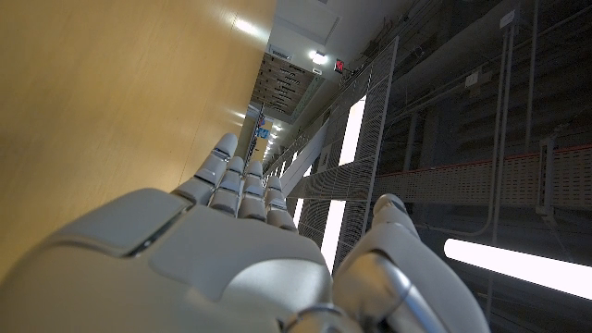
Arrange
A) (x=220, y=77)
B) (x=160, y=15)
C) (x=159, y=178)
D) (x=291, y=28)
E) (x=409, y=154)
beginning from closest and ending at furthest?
(x=160, y=15), (x=159, y=178), (x=220, y=77), (x=409, y=154), (x=291, y=28)

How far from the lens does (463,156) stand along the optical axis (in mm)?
2839

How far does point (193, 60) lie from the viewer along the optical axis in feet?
1.04

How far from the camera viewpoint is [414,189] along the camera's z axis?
2398 millimetres

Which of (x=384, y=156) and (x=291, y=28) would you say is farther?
(x=291, y=28)

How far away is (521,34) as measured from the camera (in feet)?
6.04

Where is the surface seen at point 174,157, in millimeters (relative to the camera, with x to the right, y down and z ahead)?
(-201, -22, 350)

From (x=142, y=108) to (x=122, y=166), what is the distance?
6.1cm

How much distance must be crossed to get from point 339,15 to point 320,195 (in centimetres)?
333.1

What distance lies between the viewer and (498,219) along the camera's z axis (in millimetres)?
1582

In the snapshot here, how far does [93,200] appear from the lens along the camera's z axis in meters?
0.19

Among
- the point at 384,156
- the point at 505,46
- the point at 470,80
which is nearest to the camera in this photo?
the point at 505,46

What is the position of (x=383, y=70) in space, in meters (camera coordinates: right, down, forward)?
(1.481, -1.510, 3.323)

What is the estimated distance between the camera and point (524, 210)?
1483 mm

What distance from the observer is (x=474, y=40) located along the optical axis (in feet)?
7.13

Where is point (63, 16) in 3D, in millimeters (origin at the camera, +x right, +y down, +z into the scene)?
(-135, -85, 121)

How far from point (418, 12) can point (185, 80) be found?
4.44 m

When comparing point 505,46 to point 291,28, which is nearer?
point 505,46

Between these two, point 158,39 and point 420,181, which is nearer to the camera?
point 158,39

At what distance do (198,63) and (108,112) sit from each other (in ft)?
0.65

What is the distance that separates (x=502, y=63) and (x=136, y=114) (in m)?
2.57

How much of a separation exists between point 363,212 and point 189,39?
9.646 ft

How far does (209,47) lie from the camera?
14.41 inches
